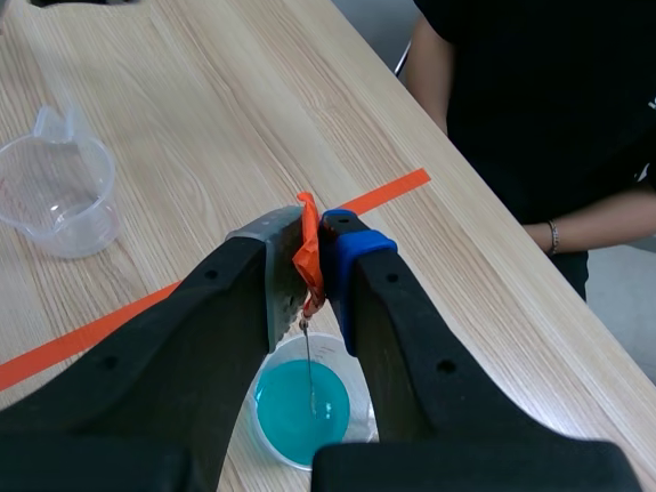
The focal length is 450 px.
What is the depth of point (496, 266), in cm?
51.2
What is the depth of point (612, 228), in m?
0.68
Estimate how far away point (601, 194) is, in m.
0.67
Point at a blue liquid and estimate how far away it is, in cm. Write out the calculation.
Location: (294, 429)
Edges: (266, 435), (339, 378)
Apparent size = √((339 - 266)² + (435 - 378)²) = 93 px
Real size ≈ 7.3 cm
Depth = focal length × real size / apparent size = 450 × 7.3 / 93 = 35.3 cm
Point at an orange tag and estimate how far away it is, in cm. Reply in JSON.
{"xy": [307, 260], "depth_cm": 11.2}
